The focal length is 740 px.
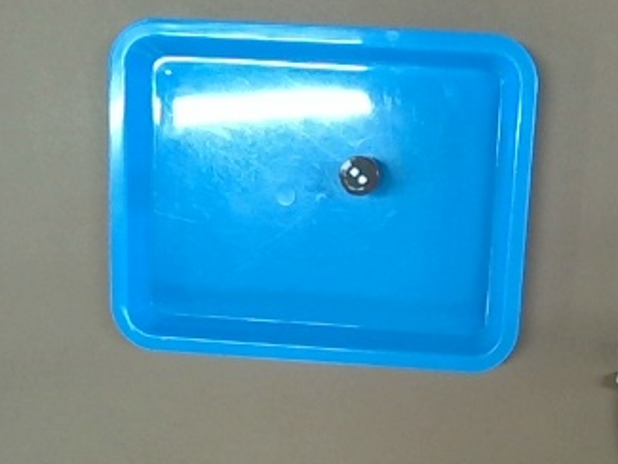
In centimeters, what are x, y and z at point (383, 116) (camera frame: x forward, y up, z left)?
(59.6, 9.2, -6.0)

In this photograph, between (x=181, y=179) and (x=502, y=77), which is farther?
(x=181, y=179)

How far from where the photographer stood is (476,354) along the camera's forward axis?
0.581 metres

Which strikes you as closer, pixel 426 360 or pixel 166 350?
pixel 426 360

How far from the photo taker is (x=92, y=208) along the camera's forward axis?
651 mm

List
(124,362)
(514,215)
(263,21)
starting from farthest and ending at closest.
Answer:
1. (124,362)
2. (263,21)
3. (514,215)

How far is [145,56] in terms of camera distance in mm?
613

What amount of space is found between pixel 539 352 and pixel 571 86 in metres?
0.218

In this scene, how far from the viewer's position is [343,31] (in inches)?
22.35

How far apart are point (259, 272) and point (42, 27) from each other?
0.868 feet

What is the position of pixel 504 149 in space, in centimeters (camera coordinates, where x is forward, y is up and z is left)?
(57.1, 6.5, -15.4)

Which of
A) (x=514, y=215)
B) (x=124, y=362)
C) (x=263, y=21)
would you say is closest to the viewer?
(x=514, y=215)

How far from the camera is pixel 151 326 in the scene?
0.634 meters

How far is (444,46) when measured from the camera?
1.820ft

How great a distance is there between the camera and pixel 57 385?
0.676 m

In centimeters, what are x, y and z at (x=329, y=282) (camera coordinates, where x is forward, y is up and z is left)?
(62.0, -4.2, -1.8)

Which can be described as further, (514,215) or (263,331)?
(263,331)

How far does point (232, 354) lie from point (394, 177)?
19.7 centimetres

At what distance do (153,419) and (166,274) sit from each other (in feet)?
0.427

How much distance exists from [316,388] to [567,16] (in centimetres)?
36.7

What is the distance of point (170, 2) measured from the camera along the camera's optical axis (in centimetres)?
61.9

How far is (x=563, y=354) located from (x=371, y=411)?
0.558ft

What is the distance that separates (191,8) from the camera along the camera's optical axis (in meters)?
0.616
